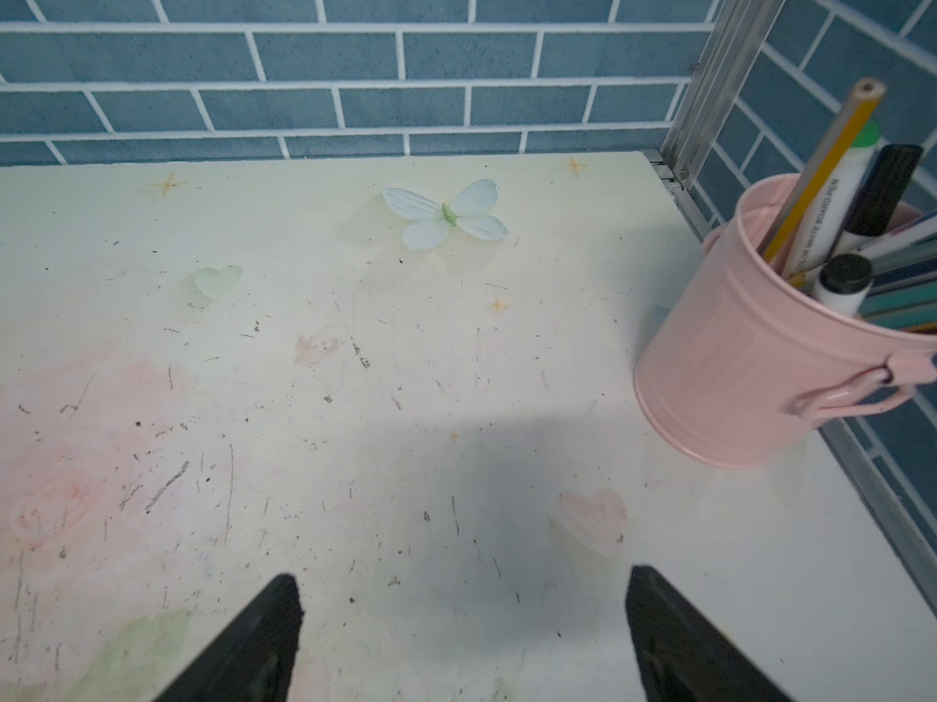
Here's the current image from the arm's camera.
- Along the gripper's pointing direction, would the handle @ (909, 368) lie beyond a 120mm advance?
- no
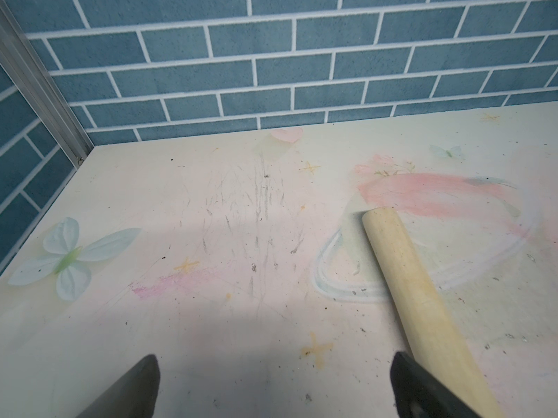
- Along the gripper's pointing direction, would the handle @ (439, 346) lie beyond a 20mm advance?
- yes
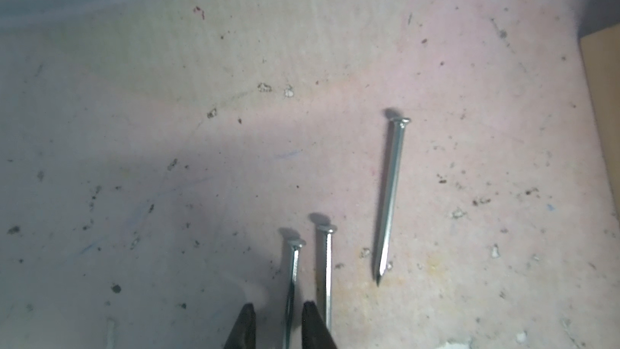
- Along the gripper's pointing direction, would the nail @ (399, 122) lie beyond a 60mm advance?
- no
